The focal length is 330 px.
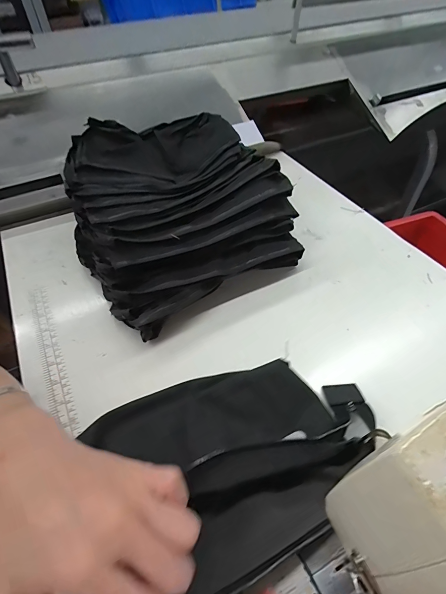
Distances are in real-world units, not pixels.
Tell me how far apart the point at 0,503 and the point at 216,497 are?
0.428 ft

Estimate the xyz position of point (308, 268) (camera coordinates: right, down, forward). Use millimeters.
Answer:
(118, -39, 462)

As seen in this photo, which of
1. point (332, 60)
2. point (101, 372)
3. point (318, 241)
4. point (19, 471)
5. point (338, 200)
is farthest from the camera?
point (332, 60)

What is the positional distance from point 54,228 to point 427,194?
1.506 meters

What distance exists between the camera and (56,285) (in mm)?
447

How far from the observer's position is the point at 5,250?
506mm

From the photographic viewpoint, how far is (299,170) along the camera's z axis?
0.635 meters

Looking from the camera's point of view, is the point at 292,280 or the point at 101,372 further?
the point at 292,280

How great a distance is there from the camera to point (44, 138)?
0.654 meters

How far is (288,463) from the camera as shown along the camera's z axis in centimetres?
25.3

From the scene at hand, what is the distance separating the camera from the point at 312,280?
0.450 metres

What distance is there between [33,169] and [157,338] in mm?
522

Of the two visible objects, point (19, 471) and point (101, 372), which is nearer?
point (19, 471)

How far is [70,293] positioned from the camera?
44.0 cm

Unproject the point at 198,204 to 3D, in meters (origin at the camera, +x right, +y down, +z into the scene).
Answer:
(-0.032, -0.118, 0.427)

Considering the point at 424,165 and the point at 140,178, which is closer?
the point at 140,178

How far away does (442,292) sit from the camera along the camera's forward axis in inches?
17.05

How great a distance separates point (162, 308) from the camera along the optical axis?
36.5cm

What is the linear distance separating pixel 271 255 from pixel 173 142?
0.254 metres

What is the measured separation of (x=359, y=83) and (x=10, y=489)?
1172 mm

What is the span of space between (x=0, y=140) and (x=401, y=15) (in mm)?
1372

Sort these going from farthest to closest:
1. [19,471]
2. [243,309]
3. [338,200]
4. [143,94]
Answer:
[143,94], [338,200], [243,309], [19,471]

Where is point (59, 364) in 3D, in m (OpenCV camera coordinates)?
(-0.179, 0.075, 0.367)
